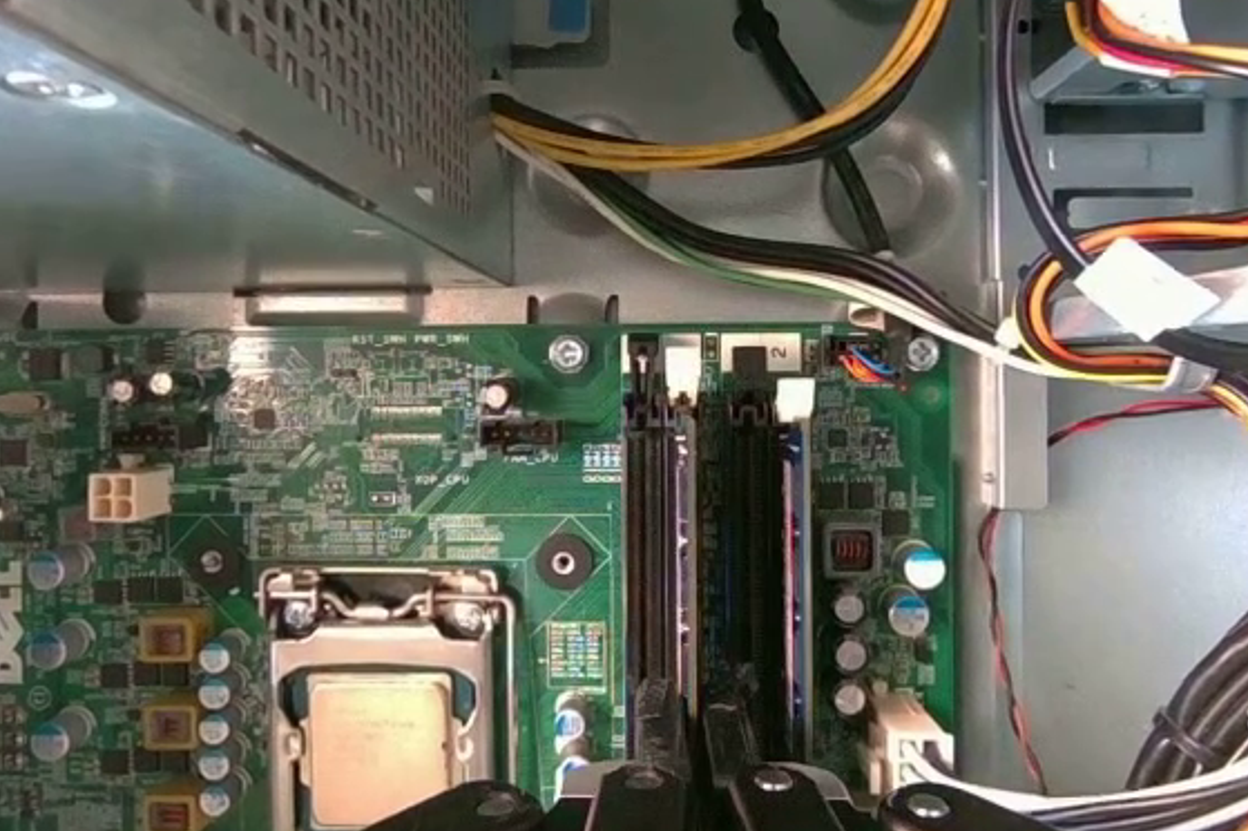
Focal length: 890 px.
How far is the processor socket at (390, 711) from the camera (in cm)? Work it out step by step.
Actual span: about 5.1 cm
Edges: (270, 718), (517, 705)
Span in the image = sqrt((517 - 270)^2 + (718 - 705)^2) = 247 px
Distance = focal length * actual span / span in the image = 890 * 5.1 / 247 = 18.4 cm
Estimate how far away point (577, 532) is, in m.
0.184
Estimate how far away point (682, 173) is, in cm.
19.0
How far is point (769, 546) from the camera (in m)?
0.170
